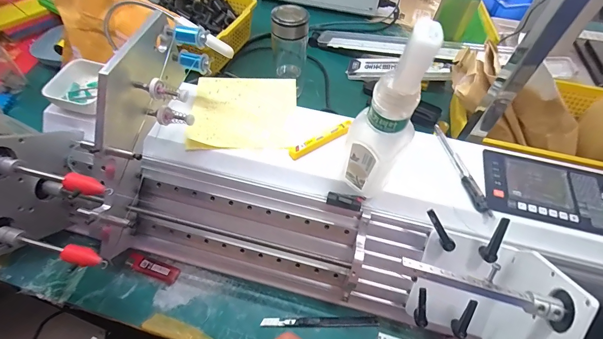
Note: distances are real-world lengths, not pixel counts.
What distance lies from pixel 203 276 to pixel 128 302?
0.332 ft

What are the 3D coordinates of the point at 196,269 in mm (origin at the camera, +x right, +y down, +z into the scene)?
(-153, 146, 466)

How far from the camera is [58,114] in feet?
1.437

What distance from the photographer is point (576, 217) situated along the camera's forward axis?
0.385 meters

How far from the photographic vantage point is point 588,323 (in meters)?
0.257

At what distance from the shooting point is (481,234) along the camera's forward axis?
1.290ft

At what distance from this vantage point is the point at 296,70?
2.212ft

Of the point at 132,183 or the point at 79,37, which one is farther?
the point at 79,37

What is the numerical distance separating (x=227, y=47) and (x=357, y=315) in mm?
417

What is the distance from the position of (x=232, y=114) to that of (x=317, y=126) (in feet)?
0.412

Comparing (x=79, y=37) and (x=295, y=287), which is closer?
(x=295, y=287)

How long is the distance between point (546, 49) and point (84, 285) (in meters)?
0.636

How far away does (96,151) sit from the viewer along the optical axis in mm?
333

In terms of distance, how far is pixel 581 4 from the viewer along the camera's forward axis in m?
0.303

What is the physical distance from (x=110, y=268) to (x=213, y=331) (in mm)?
176

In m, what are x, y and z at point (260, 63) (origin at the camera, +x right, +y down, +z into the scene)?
(-0.107, -0.279, 0.841)

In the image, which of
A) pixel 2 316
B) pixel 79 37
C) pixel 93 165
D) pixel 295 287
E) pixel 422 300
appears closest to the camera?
pixel 422 300

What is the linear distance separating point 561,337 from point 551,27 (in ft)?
0.971

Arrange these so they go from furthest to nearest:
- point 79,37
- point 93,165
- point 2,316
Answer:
point 2,316
point 79,37
point 93,165

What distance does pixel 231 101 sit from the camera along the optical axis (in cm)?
47.3

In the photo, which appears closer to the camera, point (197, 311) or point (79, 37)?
point (197, 311)

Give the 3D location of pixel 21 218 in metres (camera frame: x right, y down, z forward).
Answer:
(-0.335, 0.059, 0.384)

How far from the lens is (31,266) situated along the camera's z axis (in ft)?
1.500
